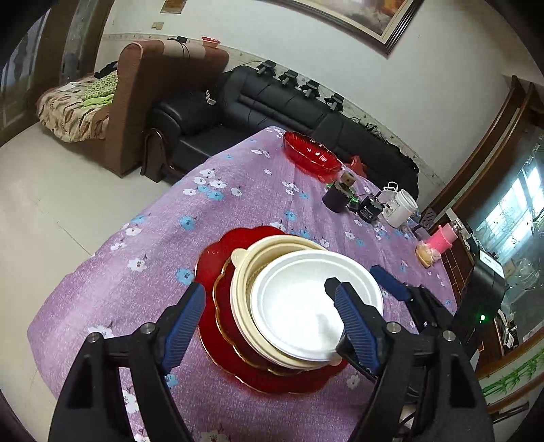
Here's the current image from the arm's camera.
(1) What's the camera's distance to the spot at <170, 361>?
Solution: 6.5 centimeters
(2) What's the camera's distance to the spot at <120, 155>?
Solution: 102.1 centimeters
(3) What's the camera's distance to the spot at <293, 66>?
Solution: 131.5 centimeters
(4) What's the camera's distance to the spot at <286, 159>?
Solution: 55.2 centimeters
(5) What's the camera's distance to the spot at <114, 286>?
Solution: 16.7 centimeters
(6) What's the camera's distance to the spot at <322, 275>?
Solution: 21.5 centimeters
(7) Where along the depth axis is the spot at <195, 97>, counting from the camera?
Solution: 118.9 centimeters
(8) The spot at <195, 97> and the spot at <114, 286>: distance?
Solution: 146.2 centimeters
